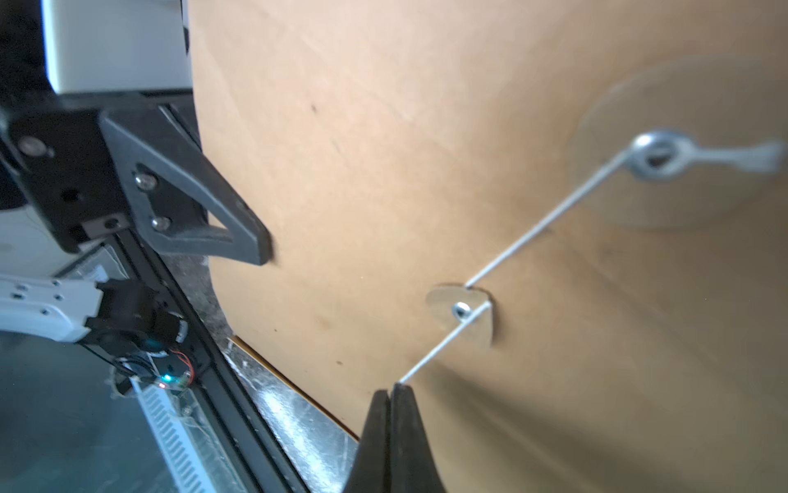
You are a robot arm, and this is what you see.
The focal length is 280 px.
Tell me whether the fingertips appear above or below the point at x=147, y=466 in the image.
Above

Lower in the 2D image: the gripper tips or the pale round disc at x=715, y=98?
The gripper tips

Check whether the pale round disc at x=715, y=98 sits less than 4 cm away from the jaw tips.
No

